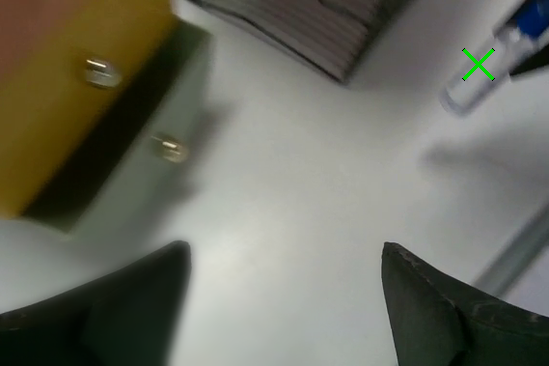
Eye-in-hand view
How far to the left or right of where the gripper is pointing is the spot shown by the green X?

15.3 centimetres to the right

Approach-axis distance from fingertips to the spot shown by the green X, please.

20.5 centimetres

